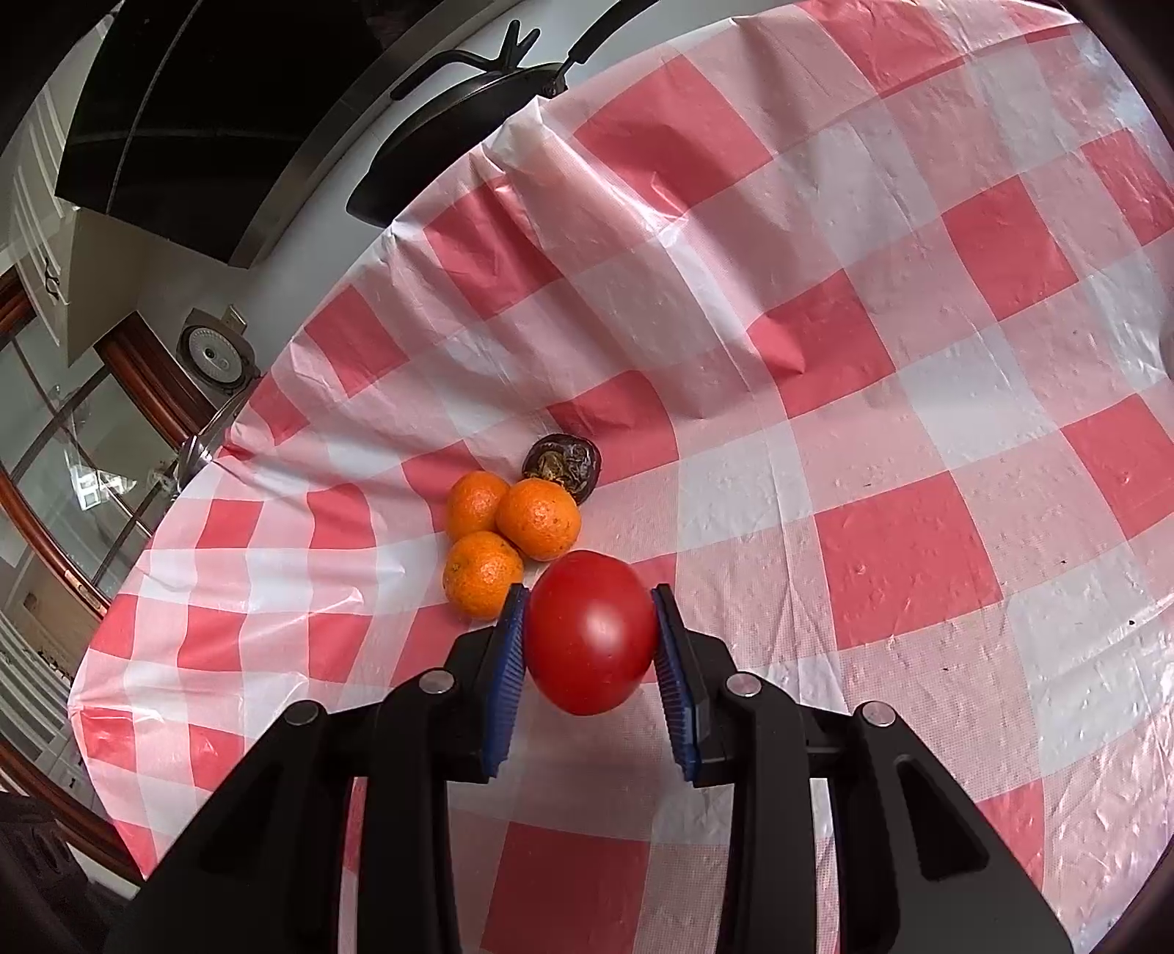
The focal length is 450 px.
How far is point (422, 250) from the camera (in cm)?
17.9
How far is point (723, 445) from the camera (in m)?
0.210
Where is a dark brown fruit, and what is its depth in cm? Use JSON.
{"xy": [564, 459], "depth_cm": 23.3}
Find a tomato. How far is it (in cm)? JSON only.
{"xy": [588, 637], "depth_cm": 9.7}
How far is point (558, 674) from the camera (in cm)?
9.8
